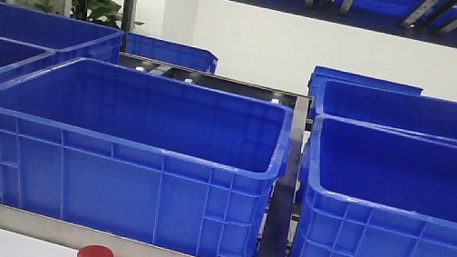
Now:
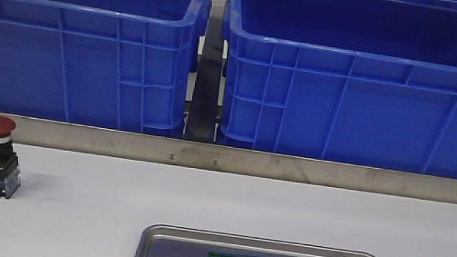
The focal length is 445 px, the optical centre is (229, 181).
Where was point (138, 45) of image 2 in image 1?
[225, 190]
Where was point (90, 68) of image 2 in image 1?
[180, 202]
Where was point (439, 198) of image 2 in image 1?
out of view
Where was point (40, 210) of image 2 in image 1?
out of view
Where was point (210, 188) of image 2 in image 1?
out of view
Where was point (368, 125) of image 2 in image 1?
out of view
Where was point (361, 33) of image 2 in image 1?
[434, 175]
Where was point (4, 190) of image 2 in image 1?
out of view
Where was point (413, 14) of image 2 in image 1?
out of view
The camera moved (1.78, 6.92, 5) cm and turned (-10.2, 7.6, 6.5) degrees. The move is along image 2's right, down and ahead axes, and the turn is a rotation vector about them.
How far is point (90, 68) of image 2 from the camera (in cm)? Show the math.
In image 1: (180, 202)
Lens distortion: small
Without the rotation = (180, 202) rotated by (10.2, -7.6, -6.5) degrees = (117, 131)
Shift in y = 131 − 68 = 63 px
Pixels from centre = 131 − 181 = -50 px
Depth = (focal length × move down − pixels from centre × move ahead) / shift = (445 × 6.92 − (-50) × 5) / 63 = (3079.4 − (-250)) / 63 = 3329.4 / 63 = 52.8 cm
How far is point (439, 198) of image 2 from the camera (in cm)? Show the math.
In image 1: out of view, so can't triangulate
Depth ≈ 61.3 cm
